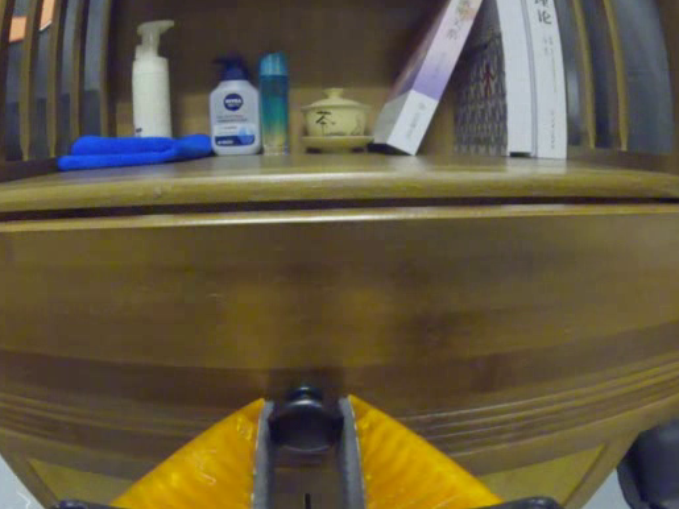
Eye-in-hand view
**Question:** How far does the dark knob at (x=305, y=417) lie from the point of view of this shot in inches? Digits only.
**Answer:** 5

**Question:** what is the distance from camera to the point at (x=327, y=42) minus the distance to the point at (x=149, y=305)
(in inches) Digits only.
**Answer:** 13

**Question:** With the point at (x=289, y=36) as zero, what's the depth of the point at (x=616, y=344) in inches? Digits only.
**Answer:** -12

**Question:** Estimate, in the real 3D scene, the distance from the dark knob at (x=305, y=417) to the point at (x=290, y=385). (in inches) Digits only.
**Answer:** 1

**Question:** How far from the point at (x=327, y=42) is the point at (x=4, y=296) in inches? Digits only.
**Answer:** 20

